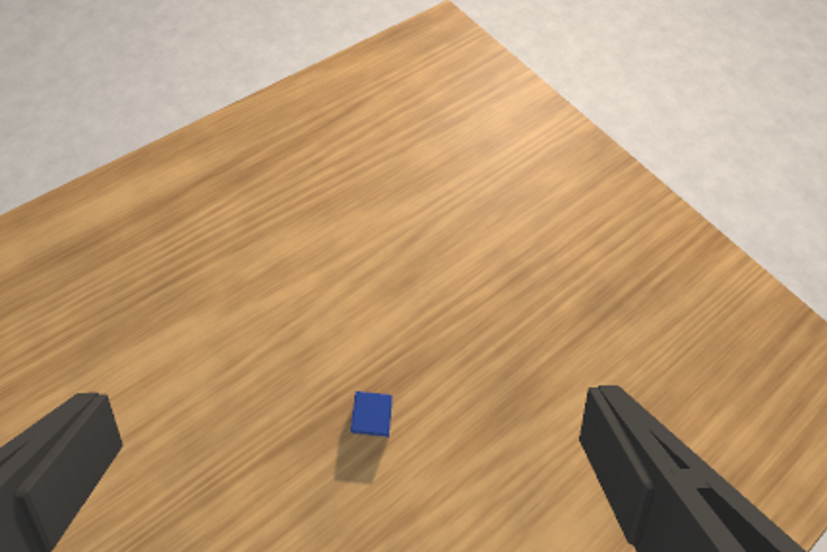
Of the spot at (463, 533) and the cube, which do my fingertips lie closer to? the cube
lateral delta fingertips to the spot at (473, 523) 57 millimetres right
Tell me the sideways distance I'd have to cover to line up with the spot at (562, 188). 153 millimetres right
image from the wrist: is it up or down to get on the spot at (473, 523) down
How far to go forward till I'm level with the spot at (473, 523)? approx. 112 millimetres
